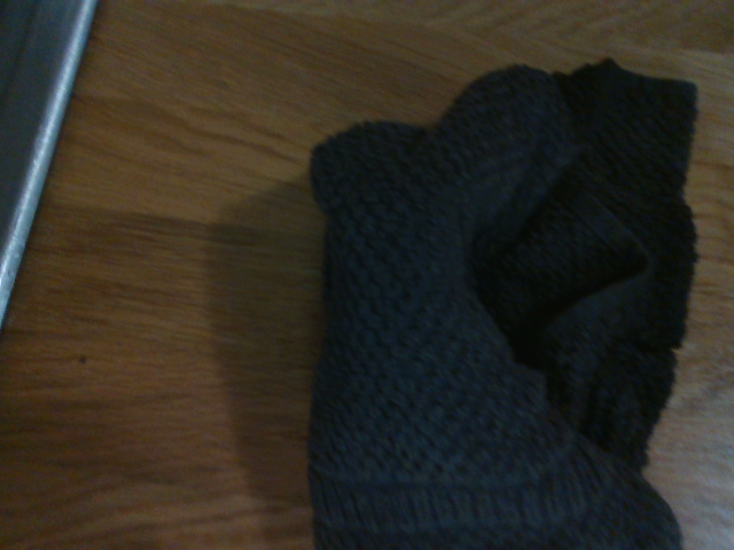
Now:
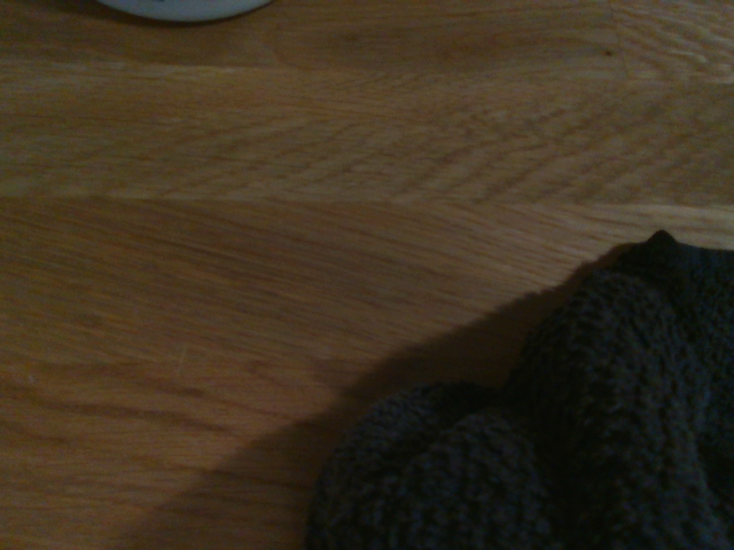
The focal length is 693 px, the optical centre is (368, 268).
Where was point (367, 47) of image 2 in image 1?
out of view
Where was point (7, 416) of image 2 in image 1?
[168, 132]
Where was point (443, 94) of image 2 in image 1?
out of view
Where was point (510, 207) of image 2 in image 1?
[508, 36]
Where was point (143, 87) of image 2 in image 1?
out of view
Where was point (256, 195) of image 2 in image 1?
[331, 13]
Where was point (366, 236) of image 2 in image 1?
[400, 47]
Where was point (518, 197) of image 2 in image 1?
[516, 29]
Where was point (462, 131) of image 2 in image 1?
out of view
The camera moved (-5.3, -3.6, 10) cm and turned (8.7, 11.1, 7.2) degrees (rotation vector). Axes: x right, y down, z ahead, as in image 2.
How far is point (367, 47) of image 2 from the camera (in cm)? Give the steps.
In image 1: out of view, so can't triangulate
Estimated depth ≈ 23.8 cm
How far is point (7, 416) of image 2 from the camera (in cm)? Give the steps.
In image 1: (168, 132)
Lens distortion: small
Without the rotation = (168, 132) rotated by (-8.7, -11.1, -7.2) degrees = (6, 269)
Shift in y = 269 - 416 = -147 px
Pixels from centre = 269 - 268 = 1 px
Depth = (focal length × move down - pixels from centre × move ahead) / shift = (693 × (-3.6) - 1 × 10) / (-147) = (-2494.8 - 10) / (-147) = -2504.8 / (-147) = 17.0 cm
